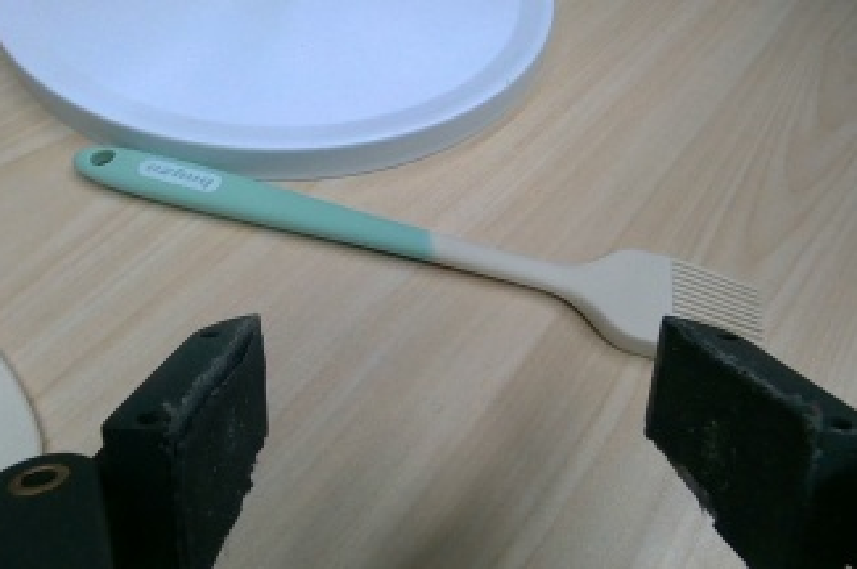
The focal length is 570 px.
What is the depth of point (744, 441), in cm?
7.6
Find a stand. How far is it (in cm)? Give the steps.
Location: (286, 119)
Edge pixels: (32, 89), (523, 89)
Apparent span = 523 − 32 = 491 px
Physical span ≈ 15.9 cm
Distance from the camera = focal length × physical span ÷ apparent span = 570 × 15.9 ÷ 491 = 18.5 cm
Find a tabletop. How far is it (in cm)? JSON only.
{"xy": [404, 435], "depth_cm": 13.9}
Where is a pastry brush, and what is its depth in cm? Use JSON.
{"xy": [417, 243], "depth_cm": 16.1}
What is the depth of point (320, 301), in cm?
15.6
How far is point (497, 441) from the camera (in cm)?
14.1
